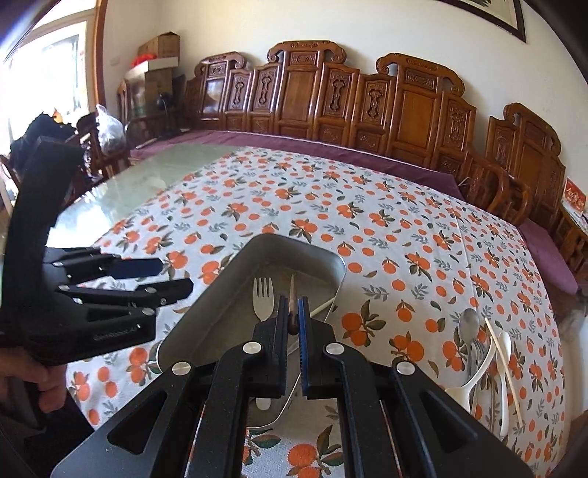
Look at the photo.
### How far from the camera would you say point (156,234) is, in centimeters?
The depth is 36.2 cm.

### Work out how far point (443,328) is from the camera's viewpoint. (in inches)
Close to 9.5 in.

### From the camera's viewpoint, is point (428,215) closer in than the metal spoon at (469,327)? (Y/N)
N

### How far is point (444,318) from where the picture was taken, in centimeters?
25.1 cm or so.

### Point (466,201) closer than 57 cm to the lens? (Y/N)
N

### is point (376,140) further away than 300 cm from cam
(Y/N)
N

